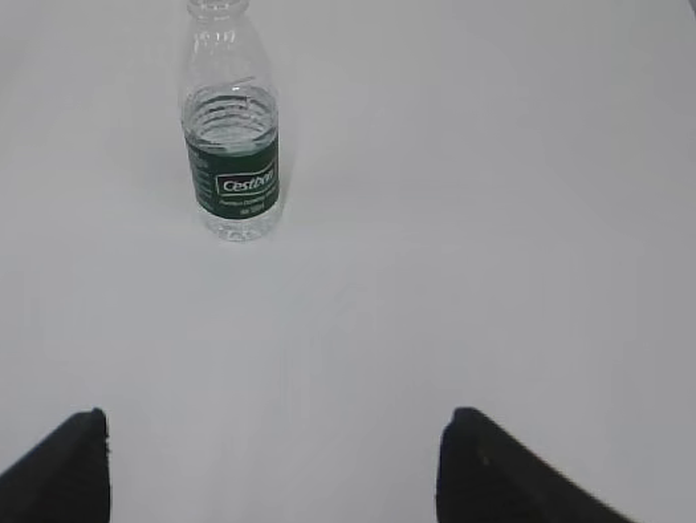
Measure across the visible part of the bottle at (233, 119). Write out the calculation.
Actual span ≈ 5.9 cm
Endpoints: (180, 122), (278, 118)
Span in pixels = √((278 - 180)² + (122 - 118)²) = 98 px
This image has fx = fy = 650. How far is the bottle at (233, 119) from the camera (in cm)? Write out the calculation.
Distance = focal length · actual span / span in pixels = 650 · 5.9 / 98 = 39.1 cm
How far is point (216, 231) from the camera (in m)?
0.450
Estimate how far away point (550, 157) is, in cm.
49.1
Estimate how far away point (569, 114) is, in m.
0.521
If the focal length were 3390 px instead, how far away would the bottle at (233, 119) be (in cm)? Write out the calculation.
Distance = focal length · actual span / span in pixels = 3390 · 5.9 / 98 = 204.1 cm
